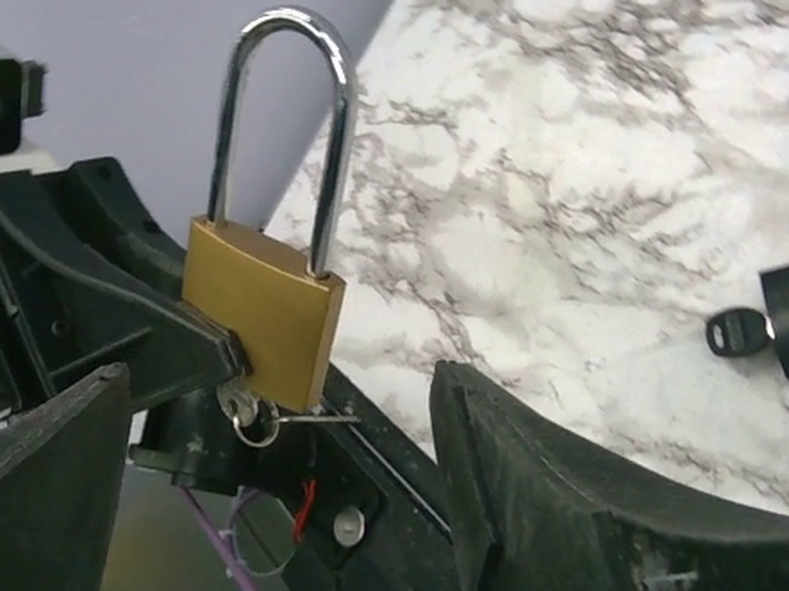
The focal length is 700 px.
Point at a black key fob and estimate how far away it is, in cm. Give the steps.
Pixel: (739, 332)
Opposite edges: (735, 310), (741, 356)
Span in pixels = √((741 − 735)² + (356 − 310)²) = 46 px
Real span ≈ 2.4 cm
Depth = focal length × real span / span in pixels = 700 × 2.4 / 46 = 36.5 cm
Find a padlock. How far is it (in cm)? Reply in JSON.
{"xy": [263, 309], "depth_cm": 20.8}
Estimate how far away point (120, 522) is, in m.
0.768
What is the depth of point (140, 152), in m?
0.712
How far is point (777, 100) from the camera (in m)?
0.396
